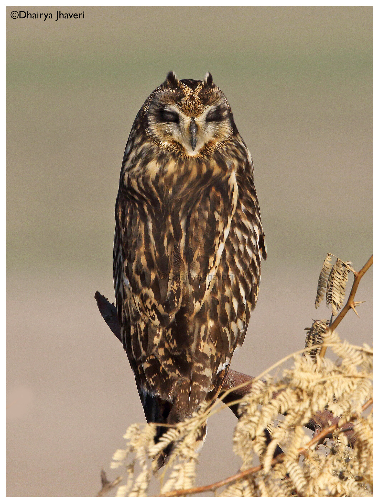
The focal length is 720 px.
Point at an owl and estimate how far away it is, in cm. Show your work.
Position in the image: (183, 247)
Endpoints: (176, 422), (191, 81)
Apparent span = √((191 - 176)² + (422 - 81)²) = 341 px
Real span ≈ 32.0 cm
Depth = focal length × real span / apparent span = 720 × 32.0 / 341 = 67.6 cm
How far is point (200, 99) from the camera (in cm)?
67.7
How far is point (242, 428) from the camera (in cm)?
44.8
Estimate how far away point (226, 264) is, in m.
0.68
